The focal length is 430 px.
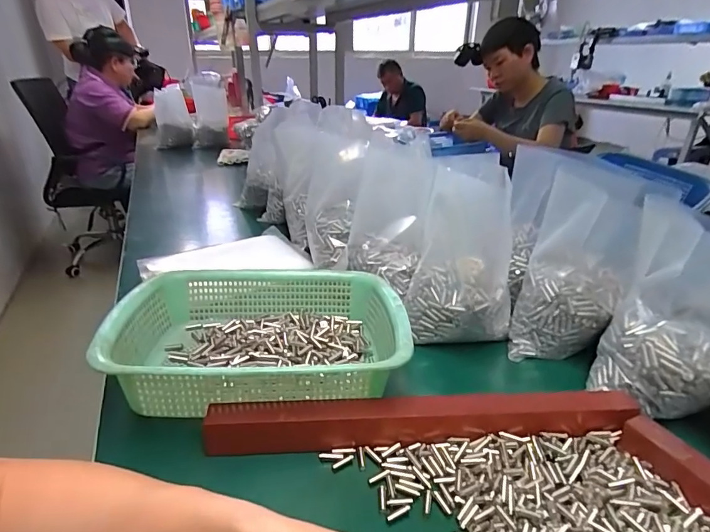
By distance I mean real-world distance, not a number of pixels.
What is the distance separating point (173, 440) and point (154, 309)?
0.486ft

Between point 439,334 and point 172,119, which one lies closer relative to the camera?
point 439,334

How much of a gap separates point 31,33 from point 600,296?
2.685 meters

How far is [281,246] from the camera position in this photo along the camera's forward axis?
2.545ft

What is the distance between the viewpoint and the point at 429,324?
0.532 m

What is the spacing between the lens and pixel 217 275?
548 mm

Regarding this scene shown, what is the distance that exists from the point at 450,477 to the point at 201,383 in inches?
8.99

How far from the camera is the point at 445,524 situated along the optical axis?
331mm

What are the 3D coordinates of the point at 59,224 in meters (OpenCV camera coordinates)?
(-1.440, -0.204, 2.097)

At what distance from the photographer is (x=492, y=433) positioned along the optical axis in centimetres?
39.7

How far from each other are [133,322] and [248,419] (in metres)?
0.176

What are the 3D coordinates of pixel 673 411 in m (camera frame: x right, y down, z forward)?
(0.312, 0.143, 0.421)

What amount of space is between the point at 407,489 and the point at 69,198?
224.6 cm

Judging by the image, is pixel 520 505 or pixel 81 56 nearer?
pixel 520 505

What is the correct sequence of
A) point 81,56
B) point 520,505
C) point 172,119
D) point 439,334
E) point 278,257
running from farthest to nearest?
point 81,56, point 172,119, point 278,257, point 439,334, point 520,505

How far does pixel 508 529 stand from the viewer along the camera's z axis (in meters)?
0.315

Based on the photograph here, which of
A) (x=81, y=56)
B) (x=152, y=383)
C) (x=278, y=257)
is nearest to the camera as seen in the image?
(x=152, y=383)

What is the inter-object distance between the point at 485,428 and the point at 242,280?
0.335 metres

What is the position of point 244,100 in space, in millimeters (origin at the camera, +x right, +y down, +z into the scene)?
(-443, -668, 1730)

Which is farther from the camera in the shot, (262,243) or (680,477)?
(262,243)

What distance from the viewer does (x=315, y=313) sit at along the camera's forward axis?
575 mm

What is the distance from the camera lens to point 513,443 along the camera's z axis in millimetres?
388

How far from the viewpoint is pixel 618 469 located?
14.39 inches
